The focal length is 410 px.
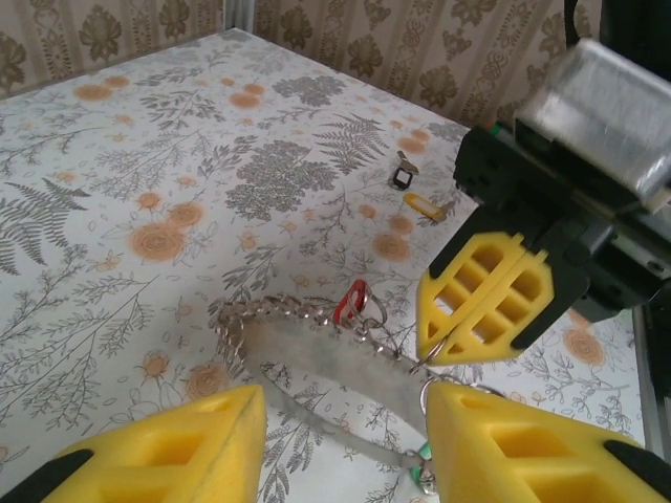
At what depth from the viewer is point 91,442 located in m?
0.068

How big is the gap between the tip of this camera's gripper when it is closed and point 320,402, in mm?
208

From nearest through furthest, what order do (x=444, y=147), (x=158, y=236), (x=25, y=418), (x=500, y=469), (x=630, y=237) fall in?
(x=500, y=469) < (x=630, y=237) < (x=25, y=418) < (x=158, y=236) < (x=444, y=147)

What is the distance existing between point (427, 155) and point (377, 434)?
39.7 cm

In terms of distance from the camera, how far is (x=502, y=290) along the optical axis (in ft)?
0.532

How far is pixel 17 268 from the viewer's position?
1.009 ft

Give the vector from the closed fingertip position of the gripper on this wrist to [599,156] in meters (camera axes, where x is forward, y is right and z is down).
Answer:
(0.013, 0.067, -0.060)

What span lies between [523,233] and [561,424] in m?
0.106

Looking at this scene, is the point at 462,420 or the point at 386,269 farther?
the point at 386,269

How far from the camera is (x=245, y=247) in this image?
373mm

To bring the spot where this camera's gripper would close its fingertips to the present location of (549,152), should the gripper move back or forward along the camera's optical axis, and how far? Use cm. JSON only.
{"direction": "forward", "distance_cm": 3.6}

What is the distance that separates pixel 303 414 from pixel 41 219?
0.903ft

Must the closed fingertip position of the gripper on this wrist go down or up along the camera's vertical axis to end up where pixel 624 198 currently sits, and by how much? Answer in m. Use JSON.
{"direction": "up", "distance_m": 0.050}

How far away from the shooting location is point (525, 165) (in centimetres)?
16.5

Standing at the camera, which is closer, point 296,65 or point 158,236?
point 158,236

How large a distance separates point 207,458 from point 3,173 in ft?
1.425

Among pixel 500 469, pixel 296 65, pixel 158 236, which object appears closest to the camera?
pixel 500 469

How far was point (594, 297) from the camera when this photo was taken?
7.45 inches

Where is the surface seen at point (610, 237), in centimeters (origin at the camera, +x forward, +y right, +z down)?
(15.5, 10.4, -0.6)

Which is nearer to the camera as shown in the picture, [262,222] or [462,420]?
[462,420]

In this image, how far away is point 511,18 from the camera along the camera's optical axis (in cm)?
59.2

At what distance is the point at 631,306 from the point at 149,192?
1.282 ft

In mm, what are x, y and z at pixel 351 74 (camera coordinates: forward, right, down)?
(753, 23, -328)

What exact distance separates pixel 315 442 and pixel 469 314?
159 mm

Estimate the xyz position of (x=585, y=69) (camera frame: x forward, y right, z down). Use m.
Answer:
(0.106, 0.065, -0.048)

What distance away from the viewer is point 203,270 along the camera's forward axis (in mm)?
345

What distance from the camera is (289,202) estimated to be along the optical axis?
16.97 inches
